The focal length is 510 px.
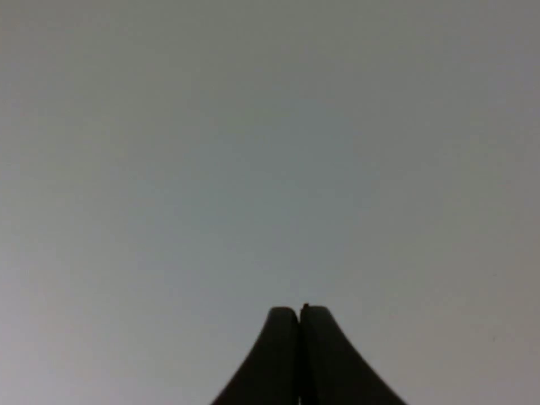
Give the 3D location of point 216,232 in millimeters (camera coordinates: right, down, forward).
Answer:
(-45, 25, 427)

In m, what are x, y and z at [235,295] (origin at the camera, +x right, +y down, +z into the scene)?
(-0.029, 0.079, 0.433)

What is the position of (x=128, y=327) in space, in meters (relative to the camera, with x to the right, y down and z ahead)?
(-0.119, 0.106, 0.431)

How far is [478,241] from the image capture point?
0.441 meters

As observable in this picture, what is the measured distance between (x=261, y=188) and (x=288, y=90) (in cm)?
8.3

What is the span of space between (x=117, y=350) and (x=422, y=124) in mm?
321

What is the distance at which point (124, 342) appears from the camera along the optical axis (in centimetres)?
43.2

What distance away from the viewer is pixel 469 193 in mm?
437

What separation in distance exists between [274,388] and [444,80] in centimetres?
39.7

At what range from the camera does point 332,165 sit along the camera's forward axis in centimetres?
42.8

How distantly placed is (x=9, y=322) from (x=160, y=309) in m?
0.124

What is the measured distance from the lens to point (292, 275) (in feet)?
1.425

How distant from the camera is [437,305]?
44.5 cm

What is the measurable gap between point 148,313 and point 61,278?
77 mm

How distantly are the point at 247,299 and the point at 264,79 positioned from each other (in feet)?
0.606

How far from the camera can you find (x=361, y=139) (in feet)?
1.404

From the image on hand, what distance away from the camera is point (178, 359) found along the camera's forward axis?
0.435m

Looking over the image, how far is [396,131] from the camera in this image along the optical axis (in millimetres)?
429
